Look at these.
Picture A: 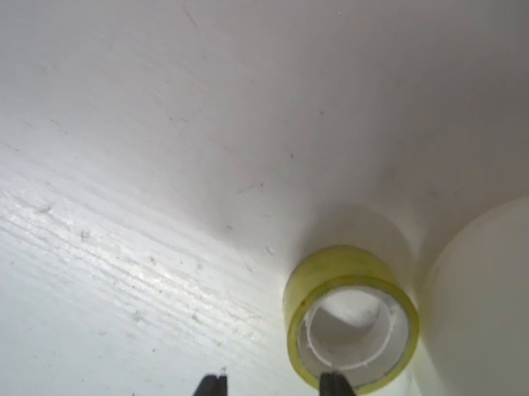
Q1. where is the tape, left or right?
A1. right

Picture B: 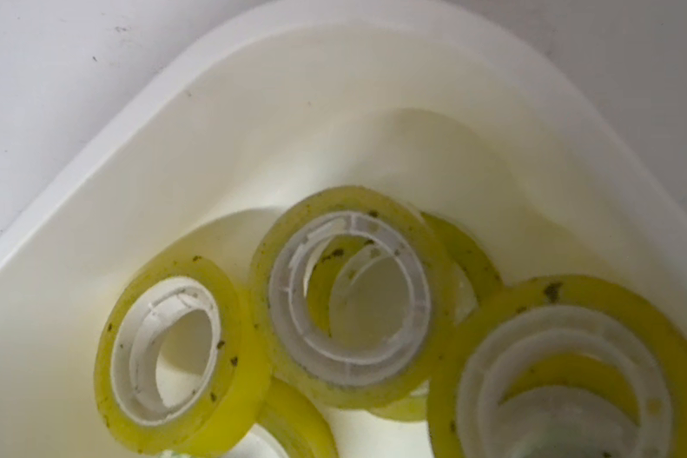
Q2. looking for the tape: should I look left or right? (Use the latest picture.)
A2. left

